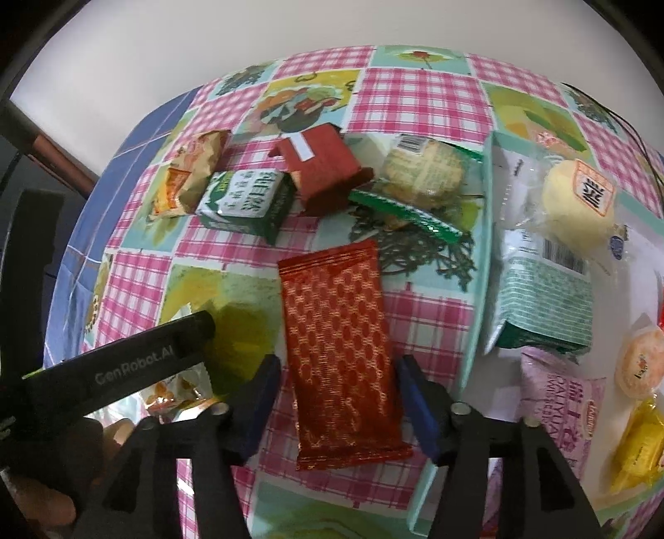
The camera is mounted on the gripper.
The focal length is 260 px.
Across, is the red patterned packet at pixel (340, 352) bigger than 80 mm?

Nope

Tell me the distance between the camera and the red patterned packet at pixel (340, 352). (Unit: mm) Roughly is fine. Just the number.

124

